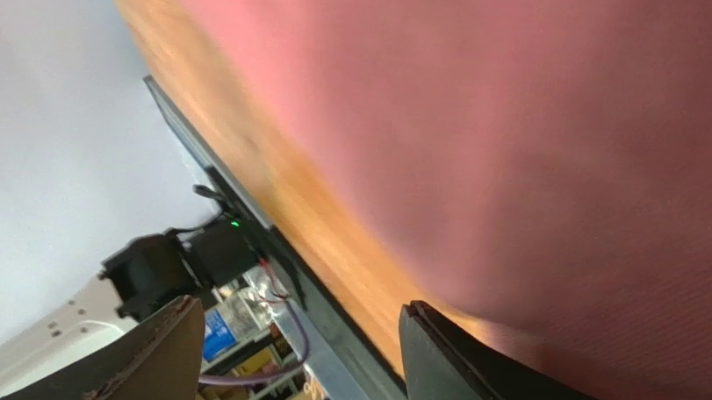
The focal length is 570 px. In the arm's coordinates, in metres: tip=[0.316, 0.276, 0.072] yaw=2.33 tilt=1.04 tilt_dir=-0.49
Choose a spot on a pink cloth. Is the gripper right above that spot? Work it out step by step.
Pink cloth: at (567, 94)
Going straight down, the gripper lands at: (463, 205)
Gap right in the picture ≈ 0.010 m
Gap up in the picture ≈ 0.063 m
Picture right, in the arm's axes = (cos(yaw), sin(yaw)) = (cos(2.33), sin(2.33)) = (-0.688, 0.725)
Picture up, in the arm's axes = (-sin(yaw), cos(yaw)) = (-0.725, -0.688)
Move = gap right × picture right + gap up × picture up = 0.010 × (-0.688, 0.725) + 0.063 × (-0.725, -0.688) = (-0.053, -0.036) m
New position = tip + move = (0.316, 0.276) + (-0.053, -0.036) = (0.263, 0.240) m
Length of the move = √((-0.053)² + (-0.036)²) = 0.064 m
Lined up (within 0.02 m)? 0.064 ≥ 0.02, so no
